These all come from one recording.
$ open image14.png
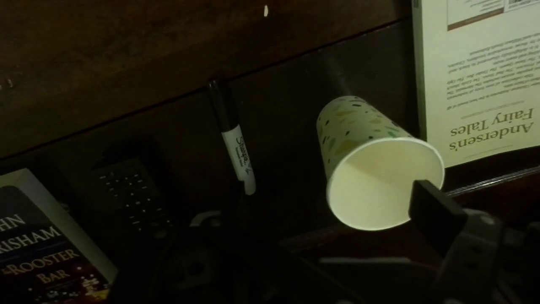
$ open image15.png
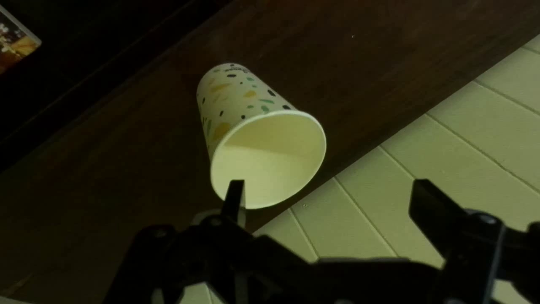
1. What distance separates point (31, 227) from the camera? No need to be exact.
30 cm.
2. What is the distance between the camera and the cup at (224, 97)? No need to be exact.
23 cm.
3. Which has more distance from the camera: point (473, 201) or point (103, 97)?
Point (473, 201).
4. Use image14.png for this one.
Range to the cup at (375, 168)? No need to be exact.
25 cm.
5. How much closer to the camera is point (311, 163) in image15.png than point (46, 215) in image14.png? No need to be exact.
7 cm.
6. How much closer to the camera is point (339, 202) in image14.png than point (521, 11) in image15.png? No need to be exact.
17 cm.
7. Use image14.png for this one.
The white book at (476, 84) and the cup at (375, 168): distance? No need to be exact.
14 cm.
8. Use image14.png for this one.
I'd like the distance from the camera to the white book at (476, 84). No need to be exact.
29 cm.
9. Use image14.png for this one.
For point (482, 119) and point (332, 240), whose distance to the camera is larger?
Point (332, 240).
